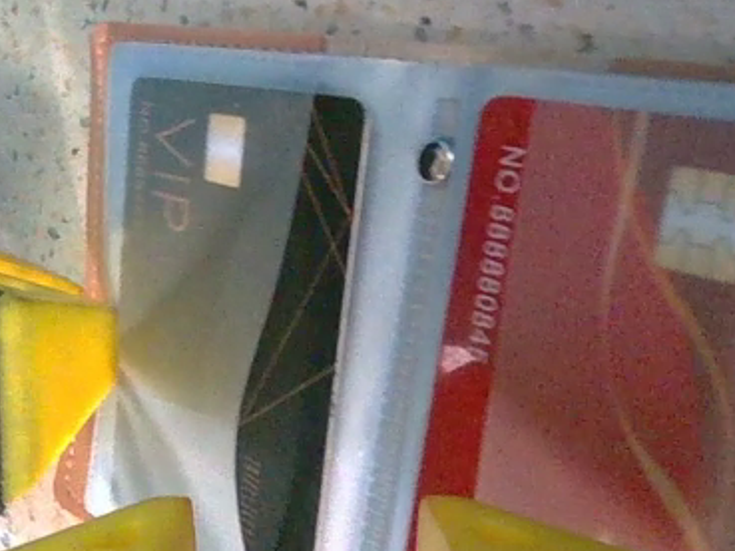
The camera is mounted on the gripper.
### A mislabeled point sits on the grey-black VIP credit card at (240, 174) although it was supposed to mark the red credit card at (682, 368). Is the mistake an offset to the left or right?
[1] left [2] right
1

### If the grey-black VIP credit card at (240, 174) and the red credit card at (682, 368) were lined up directly in front of the lens without changing how far each is from it, which would stay fully visible, the grey-black VIP credit card at (240, 174) or the red credit card at (682, 368)?
[1] the grey-black VIP credit card [2] the red credit card
2

### If the grey-black VIP credit card at (240, 174) tows the red credit card at (682, 368) behind it, which way is the pair heading in the image, left or right?
[1] right [2] left
2

